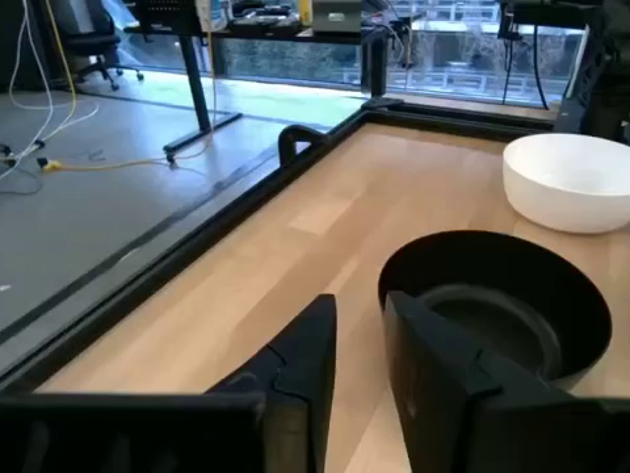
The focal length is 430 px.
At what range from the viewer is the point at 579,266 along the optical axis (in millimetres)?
406

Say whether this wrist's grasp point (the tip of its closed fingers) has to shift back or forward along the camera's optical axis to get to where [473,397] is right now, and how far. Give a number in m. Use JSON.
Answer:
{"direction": "back", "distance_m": 0.051}

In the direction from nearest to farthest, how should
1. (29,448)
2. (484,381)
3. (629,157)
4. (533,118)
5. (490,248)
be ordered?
(29,448) < (484,381) < (490,248) < (629,157) < (533,118)

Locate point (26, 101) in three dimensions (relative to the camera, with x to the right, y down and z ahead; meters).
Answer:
(-2.245, -1.049, 3.327)

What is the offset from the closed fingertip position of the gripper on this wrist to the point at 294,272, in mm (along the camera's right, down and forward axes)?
(-32, 16, 316)

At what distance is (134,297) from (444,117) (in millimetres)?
543

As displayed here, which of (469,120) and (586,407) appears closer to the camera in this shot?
(586,407)

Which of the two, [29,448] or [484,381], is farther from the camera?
[484,381]

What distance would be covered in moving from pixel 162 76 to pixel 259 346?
3.875 m

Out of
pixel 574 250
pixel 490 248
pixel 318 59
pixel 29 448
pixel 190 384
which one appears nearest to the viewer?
pixel 29 448

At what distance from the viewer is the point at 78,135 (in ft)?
9.202

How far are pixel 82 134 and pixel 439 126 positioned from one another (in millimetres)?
2776

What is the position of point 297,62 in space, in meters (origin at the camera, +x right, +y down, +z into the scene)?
(-0.133, -1.309, 3.207)

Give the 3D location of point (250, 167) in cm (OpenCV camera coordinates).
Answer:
(-35.2, -37.4, 231.9)

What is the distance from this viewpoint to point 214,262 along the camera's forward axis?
44.5cm

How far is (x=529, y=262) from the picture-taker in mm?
343

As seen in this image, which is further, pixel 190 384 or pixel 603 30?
pixel 603 30

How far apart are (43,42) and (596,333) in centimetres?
382.7

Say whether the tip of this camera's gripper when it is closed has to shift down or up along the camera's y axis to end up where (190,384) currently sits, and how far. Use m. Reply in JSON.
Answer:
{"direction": "down", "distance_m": 0.093}

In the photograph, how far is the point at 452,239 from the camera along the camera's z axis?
14.13 inches

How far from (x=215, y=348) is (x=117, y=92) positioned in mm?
3674

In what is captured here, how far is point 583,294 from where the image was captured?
12.17 inches

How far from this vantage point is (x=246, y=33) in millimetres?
1906

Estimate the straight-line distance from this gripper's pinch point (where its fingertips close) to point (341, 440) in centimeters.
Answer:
20.6

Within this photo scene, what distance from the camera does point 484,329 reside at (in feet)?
1.138

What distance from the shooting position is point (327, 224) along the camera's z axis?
49.1 centimetres

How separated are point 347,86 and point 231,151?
117.1 centimetres
